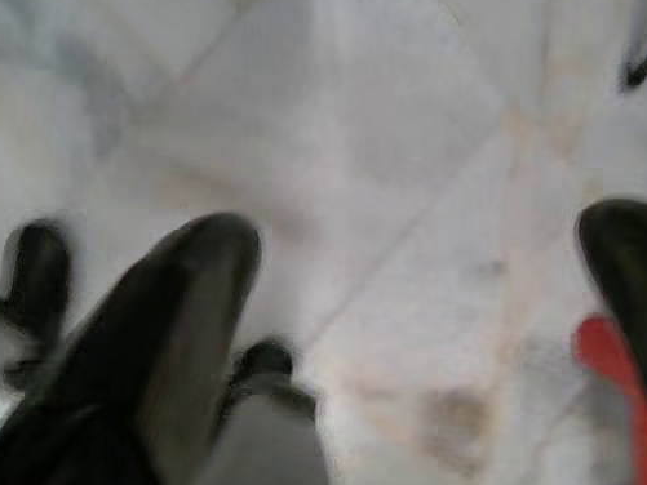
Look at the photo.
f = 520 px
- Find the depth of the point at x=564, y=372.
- I'd estimate 67 cm.
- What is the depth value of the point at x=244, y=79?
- The point at x=244, y=79 sits about 62 cm away.
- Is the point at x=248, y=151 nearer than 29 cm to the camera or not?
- No.
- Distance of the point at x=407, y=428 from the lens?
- It's about 66 cm away.
